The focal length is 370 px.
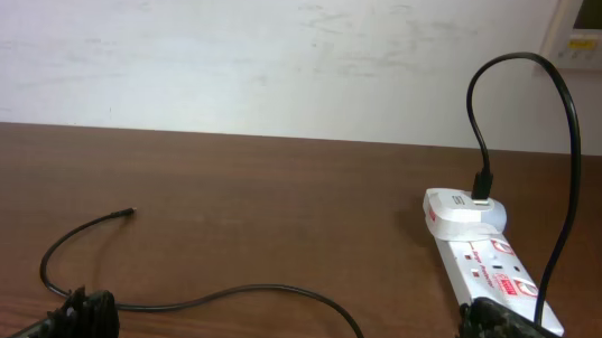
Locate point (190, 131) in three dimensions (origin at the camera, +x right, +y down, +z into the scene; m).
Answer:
(-0.195, -0.066, 0.639)

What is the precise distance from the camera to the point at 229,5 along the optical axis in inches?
21.41

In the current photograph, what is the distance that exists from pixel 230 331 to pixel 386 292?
0.141 m

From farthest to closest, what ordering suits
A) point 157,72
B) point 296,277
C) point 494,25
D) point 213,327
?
point 157,72
point 494,25
point 296,277
point 213,327

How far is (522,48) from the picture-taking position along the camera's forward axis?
552 mm

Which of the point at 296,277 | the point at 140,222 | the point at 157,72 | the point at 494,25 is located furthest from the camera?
the point at 157,72

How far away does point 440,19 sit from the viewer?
54.0 centimetres

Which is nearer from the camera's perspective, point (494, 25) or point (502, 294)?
point (502, 294)

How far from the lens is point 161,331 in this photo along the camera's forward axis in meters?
0.279

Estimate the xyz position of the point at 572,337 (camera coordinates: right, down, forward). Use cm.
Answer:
(21.9, 13.7, 29.1)

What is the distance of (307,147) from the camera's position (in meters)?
0.603

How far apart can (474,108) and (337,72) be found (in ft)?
0.757

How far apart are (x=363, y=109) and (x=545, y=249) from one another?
32.6cm

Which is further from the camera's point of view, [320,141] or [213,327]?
[320,141]

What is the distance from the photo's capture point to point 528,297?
0.294 meters

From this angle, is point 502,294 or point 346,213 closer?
point 502,294

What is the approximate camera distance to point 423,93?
59.0 cm

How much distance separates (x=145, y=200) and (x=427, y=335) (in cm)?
34.4

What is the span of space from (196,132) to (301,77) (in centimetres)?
20.7

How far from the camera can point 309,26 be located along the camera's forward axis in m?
0.553

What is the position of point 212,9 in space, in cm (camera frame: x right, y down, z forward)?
(-13.3, -23.9, 54.8)

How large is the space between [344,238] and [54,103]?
0.566 m

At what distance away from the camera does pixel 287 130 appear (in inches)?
24.75
